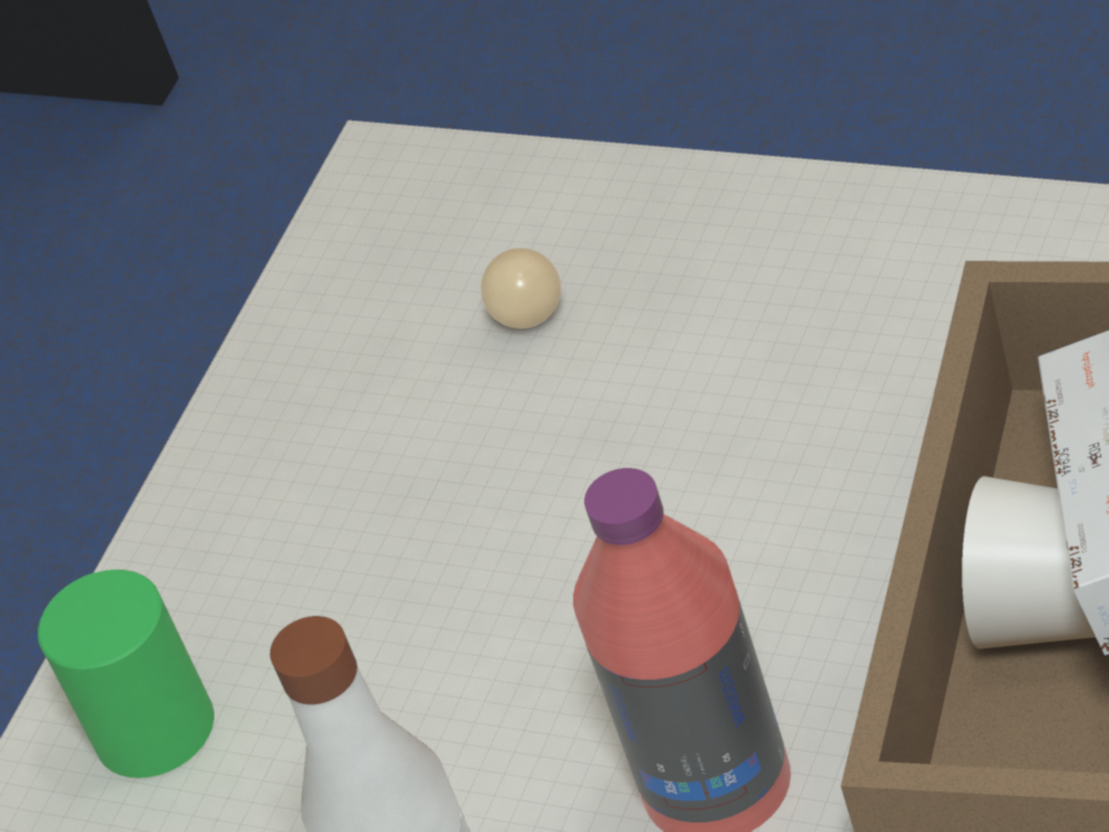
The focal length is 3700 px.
Based on this photo, what's the distance between the ball at column 520, row 287 and the bottle at column 676, row 665, in cm? Digits only. -> 35
What's the range from the camera to the spot at pixel column 494, row 43, in cm? Digits only. -> 311
I want to know how far the spot at pixel column 225, row 2 is from the camera. (in cm) Digits only. -> 323
how far apart the spot at pixel column 494, row 43 and the cylinder at column 127, row 673
(in cm) Digits only. -> 153
